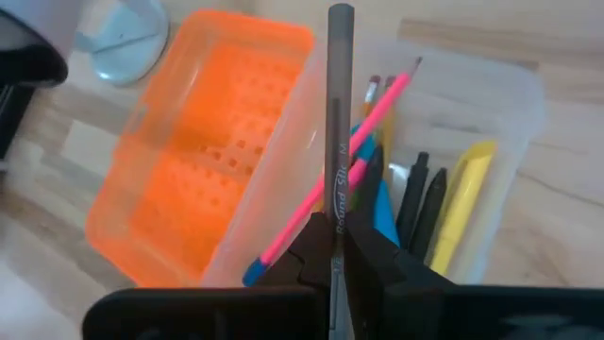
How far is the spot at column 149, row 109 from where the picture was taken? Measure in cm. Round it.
27 cm from the camera.
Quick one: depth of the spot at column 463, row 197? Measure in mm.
About 173 mm from the camera.
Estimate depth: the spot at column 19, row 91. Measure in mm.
The spot at column 19, row 91 sits about 382 mm away.
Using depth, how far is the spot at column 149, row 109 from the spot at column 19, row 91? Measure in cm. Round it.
I'd say 25 cm.
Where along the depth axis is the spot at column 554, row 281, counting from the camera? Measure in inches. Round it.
Roughly 6 in.
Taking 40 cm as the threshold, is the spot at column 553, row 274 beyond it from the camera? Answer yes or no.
No
